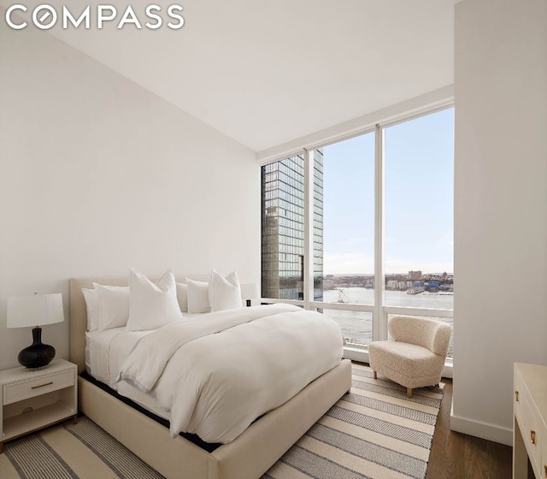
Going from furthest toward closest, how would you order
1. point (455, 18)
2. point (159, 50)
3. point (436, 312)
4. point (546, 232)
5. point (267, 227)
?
point (267, 227)
point (436, 312)
point (159, 50)
point (455, 18)
point (546, 232)

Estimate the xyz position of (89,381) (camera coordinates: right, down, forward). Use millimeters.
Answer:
(-1434, 1108, 2492)

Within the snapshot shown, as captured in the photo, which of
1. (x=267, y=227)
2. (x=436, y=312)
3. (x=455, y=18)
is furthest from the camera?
(x=267, y=227)

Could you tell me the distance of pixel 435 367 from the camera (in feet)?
9.62

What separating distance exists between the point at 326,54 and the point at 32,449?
3.79 metres

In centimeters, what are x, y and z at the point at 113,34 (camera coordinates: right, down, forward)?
(-136, -173, 271)

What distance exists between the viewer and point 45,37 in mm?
2713

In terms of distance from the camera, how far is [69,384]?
2.38m

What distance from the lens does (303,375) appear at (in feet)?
7.20

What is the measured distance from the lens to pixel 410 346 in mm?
3193

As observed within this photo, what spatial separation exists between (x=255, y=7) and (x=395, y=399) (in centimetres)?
343

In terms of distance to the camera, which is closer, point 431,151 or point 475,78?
point 475,78

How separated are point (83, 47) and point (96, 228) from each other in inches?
64.1

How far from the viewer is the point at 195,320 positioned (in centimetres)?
228

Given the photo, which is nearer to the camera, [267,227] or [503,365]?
[503,365]

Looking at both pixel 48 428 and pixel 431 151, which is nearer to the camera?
pixel 48 428

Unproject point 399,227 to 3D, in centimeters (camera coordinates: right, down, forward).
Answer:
(152, -15, 386)

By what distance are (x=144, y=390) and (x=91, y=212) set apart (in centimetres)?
186

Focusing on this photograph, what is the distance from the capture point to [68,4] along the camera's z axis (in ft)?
8.00

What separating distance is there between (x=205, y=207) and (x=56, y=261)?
74.7 inches

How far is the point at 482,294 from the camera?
222 centimetres

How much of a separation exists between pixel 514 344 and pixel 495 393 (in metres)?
0.37

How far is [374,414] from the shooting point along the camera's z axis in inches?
101
